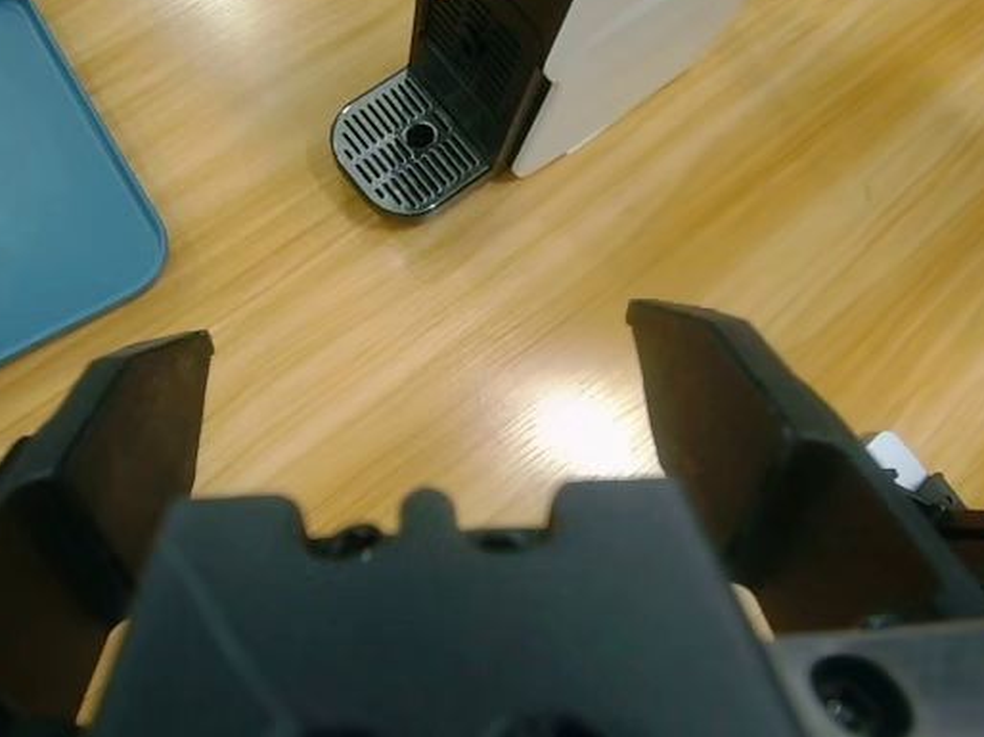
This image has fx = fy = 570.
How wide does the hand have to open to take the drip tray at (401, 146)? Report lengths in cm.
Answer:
approximately 7.1 centimetres
